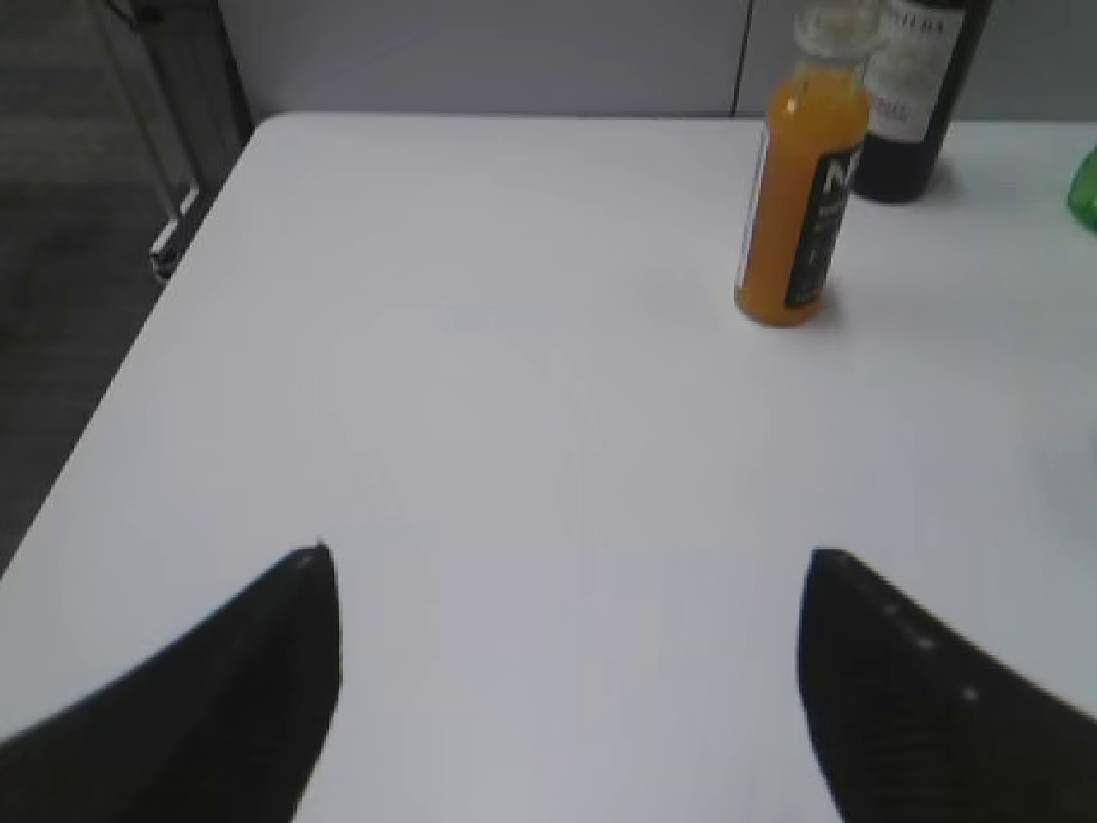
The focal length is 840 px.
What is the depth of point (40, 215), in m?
1.72
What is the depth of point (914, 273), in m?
0.50
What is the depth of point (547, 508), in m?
0.40
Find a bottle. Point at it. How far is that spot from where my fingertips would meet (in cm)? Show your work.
Where the fingertips would meet: pixel (568, 614), depth ≈ 12.0 cm
Bottle: pixel (816, 115), depth ≈ 39.2 cm
Forward = object depth - fingertip depth = 39.2 - 12.0 = 27.2 cm
Right of the fingertips ≈ 12.0 cm
Down from the fingertips ≈ -15.8 cm
Distance = sqrt(forward^2 + right^2 + down^2) = sqrt(27.2^2 + 12.0^2 + (-15.8)^2) = 33.7 cm
